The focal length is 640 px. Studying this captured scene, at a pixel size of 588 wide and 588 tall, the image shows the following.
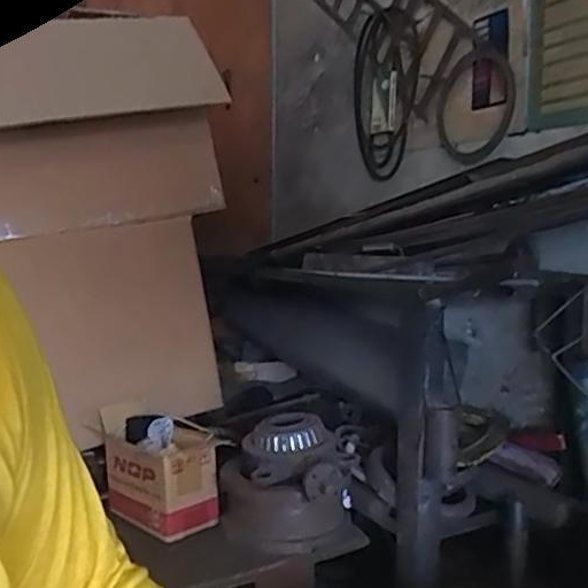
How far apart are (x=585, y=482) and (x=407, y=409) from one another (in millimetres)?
373

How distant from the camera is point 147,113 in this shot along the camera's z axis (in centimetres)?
132.8

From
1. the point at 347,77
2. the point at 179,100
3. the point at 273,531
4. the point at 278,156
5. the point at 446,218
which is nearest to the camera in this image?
the point at 273,531

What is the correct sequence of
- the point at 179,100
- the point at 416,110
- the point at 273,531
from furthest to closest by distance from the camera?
the point at 416,110 → the point at 179,100 → the point at 273,531

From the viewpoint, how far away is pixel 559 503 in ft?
3.464

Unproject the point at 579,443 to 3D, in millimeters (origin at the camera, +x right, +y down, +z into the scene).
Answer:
(512, 269, 1156)

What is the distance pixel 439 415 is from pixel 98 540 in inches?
28.18

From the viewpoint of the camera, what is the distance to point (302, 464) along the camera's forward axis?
1.053m

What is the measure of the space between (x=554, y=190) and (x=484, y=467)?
560 mm

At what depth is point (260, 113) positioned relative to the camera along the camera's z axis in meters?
2.079

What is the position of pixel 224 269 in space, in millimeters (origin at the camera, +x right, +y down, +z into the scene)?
(-204, -73, 1889)

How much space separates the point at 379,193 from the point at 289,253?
35.5 cm

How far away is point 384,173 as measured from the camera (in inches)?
63.62

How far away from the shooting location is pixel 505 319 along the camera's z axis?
1.358m

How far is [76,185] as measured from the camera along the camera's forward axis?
4.346 ft

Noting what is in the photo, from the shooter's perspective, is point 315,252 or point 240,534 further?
point 315,252

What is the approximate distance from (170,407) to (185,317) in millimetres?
187

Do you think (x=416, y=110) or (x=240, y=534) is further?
(x=416, y=110)

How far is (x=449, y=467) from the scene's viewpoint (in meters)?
1.026

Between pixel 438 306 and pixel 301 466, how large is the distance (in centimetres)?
34.2

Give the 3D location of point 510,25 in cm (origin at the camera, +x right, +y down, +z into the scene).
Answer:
(41.6, -51.5, 123.7)

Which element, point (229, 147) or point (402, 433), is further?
point (229, 147)

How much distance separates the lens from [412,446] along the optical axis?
100.1 centimetres
